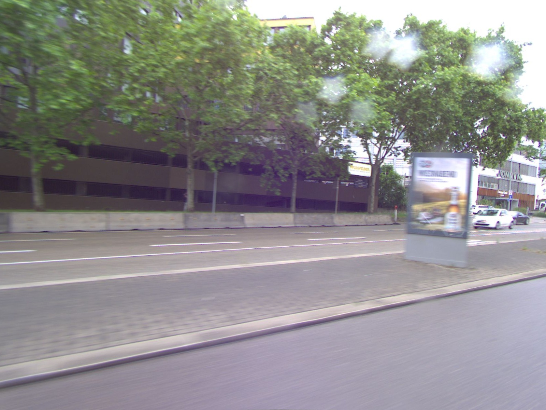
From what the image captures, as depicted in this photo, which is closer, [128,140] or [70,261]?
[70,261]

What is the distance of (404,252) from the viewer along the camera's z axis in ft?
27.3

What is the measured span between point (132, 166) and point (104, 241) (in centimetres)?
1591

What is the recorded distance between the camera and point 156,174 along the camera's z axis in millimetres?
26079

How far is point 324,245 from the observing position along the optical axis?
10.6 meters

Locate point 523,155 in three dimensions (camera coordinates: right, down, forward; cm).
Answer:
(4103, -773, 5394)

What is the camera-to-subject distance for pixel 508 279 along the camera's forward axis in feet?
22.6

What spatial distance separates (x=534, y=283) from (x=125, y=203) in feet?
80.6

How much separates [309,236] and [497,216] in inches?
721

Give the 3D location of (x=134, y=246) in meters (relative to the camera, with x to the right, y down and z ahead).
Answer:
(-3.94, 1.13, 9.66)

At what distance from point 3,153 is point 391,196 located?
1536 inches

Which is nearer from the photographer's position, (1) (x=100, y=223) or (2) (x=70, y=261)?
(2) (x=70, y=261)

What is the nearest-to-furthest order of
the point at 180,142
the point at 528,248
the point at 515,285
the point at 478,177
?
the point at 515,285
the point at 528,248
the point at 180,142
the point at 478,177

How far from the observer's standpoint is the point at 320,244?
10.9 m

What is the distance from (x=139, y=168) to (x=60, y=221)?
11.4m

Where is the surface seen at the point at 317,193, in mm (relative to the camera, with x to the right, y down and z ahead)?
(4441, -1120, 33581)

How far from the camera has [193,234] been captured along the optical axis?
13.2 m

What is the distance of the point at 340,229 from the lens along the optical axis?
17850 mm

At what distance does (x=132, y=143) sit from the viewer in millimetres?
25199

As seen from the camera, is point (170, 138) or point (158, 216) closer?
point (158, 216)

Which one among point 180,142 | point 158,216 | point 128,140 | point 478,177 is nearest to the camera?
point 158,216

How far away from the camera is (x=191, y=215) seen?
1769cm

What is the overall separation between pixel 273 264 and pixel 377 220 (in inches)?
839
